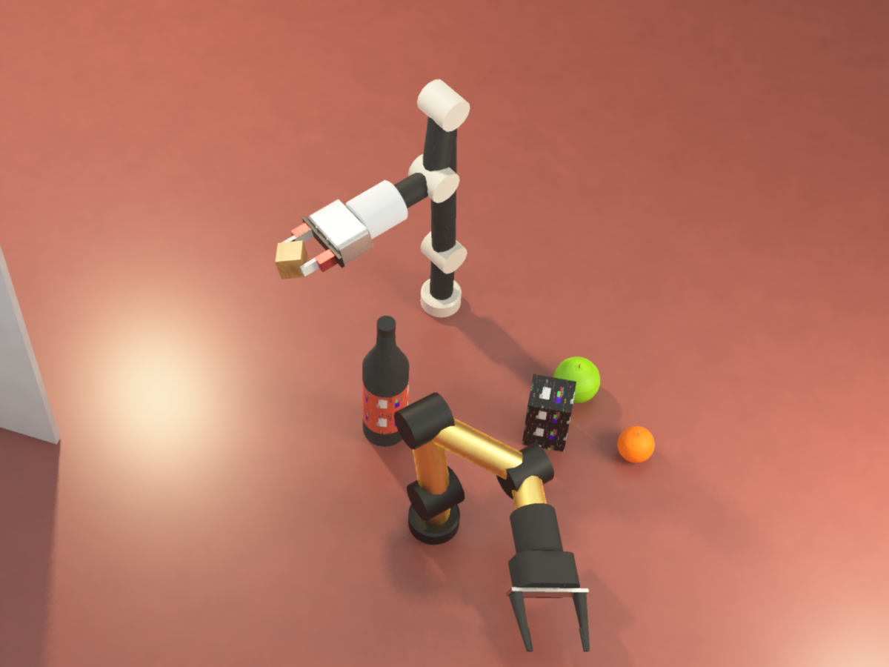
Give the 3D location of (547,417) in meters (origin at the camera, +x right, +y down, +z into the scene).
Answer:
(0.169, 0.139, 2.499)

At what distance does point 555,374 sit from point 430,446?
0.387 meters

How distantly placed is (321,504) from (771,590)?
2.442 ft

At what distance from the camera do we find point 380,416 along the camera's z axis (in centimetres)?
249.1

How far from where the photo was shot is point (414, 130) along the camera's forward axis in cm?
300.3

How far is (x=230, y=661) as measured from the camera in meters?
2.328

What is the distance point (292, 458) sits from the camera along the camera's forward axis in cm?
254.6

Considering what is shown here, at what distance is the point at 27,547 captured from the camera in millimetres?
2429

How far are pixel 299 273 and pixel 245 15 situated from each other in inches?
41.58

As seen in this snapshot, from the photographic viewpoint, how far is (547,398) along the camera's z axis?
98.01 inches

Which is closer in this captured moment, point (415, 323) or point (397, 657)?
point (397, 657)

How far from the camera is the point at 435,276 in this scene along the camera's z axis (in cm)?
266.4

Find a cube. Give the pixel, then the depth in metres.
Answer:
[291,259], 2.294 metres

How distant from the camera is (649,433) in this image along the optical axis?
2543mm

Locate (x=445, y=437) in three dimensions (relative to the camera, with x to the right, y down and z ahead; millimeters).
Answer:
(2, 157, 2289)

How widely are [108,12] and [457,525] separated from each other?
1415 millimetres

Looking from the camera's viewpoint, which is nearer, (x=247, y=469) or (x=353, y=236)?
(x=353, y=236)

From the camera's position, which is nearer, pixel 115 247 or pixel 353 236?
pixel 353 236
